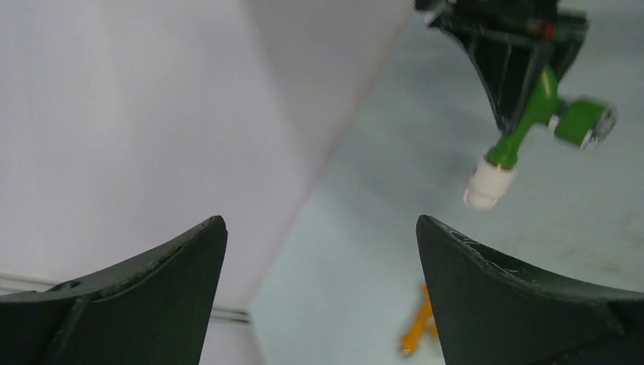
Query: Would turning the camera left swing it toward or away from the white fitting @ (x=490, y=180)?
Result: Away from
Query: Sideways bump of the white fitting with the gripper: leading edge is right or left, camera view?
Result: Right
